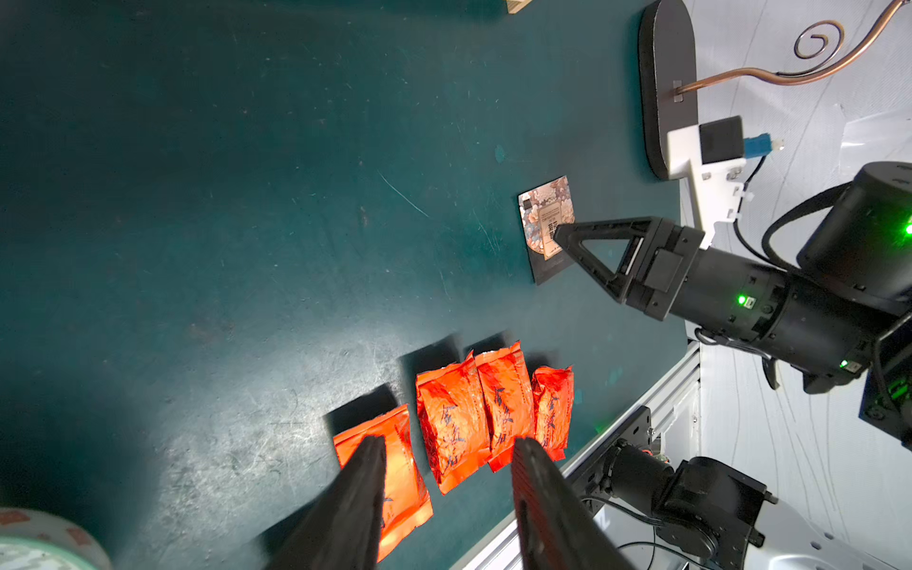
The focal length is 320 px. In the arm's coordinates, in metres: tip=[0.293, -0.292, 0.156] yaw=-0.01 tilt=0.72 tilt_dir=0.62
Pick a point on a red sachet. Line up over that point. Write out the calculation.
Red sachet: pixel (451, 400)
Spot straight below the gripper: (326, 344)
Error right in the picture ≈ 0.083 m
Error up in the picture ≈ -0.048 m
Picture right, in the arm's axes = (cos(yaw), sin(yaw)) = (cos(-0.01), sin(-0.01)) = (1.000, -0.010)
Picture up, in the arm's axes = (-sin(yaw), cos(yaw)) = (0.010, 1.000)
Move = error right × picture right + error up × picture up = 0.083 × (1.000, -0.010) + (-0.048) × (0.010, 1.000) = (0.083, -0.049) m
New position = tip + move = (0.293, -0.292) + (0.083, -0.049) = (0.376, -0.341) m
Length of the move = √(0.083² + (-0.049)²) = 0.096 m
Lined up before moving (within 0.02 m)? 0.096 ≥ 0.02, so no
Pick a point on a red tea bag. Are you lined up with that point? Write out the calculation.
Red tea bag: pixel (552, 383)
Spot straight below the gripper: (326, 344)
Error right in the picture ≈ 0.205 m
Error up in the picture ≈ -0.063 m
Picture right, in the arm's axes = (cos(yaw), sin(yaw)) = (cos(-0.01), sin(-0.01)) = (1.000, -0.010)
Picture up, in the arm's axes = (-sin(yaw), cos(yaw)) = (0.010, 1.000)
Move = error right × picture right + error up × picture up = 0.205 × (1.000, -0.010) + (-0.063) × (0.010, 1.000) = (0.204, -0.065) m
New position = tip + move = (0.293, -0.292) + (0.204, -0.065) = (0.497, -0.357) m
Length of the move = √(0.204² + (-0.065)²) = 0.214 m
Lined up (within 0.02 m)? 0.214 ≥ 0.02, so no
